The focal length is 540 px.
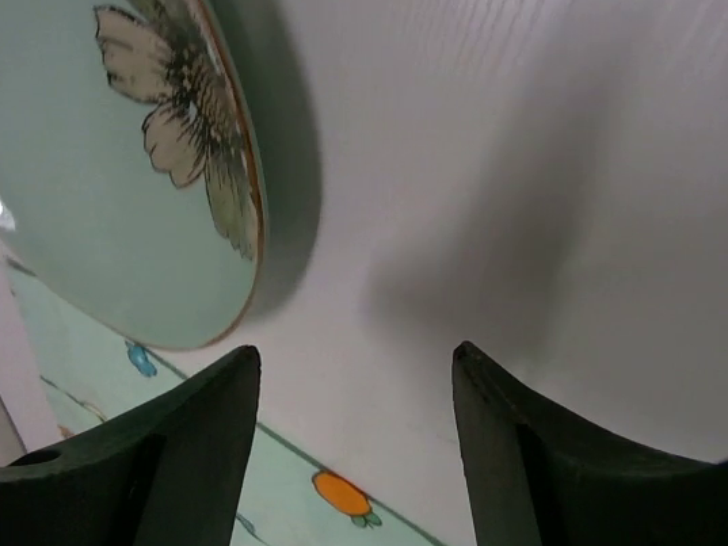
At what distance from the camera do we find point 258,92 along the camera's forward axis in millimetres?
161

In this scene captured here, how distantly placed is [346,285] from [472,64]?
0.09m

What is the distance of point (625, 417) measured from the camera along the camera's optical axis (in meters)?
0.15

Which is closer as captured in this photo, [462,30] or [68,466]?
[68,466]

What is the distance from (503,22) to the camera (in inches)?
4.57

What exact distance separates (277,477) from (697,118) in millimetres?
267

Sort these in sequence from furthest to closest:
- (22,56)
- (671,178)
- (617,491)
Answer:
1. (22,56)
2. (671,178)
3. (617,491)

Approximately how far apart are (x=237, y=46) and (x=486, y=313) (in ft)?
0.35

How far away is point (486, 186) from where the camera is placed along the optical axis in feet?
0.46

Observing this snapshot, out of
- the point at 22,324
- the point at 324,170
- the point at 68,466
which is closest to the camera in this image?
the point at 68,466

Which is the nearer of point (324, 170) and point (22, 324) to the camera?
point (324, 170)

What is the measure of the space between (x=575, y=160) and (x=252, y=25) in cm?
9.4

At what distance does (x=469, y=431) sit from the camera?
0.12 m

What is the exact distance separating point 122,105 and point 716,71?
0.18 m

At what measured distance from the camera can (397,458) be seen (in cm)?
22.5

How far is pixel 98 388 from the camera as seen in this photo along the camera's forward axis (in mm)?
372

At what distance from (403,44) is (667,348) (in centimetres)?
10.2

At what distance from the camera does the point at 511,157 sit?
0.13 metres

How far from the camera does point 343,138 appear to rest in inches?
6.07

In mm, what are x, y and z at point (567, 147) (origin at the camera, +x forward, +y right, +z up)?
(123, 47, 29)

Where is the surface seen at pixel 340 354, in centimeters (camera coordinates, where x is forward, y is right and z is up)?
(20.7, -0.9, -3.2)

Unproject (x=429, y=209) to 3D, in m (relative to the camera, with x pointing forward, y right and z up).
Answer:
(0.152, 0.018, 0.018)
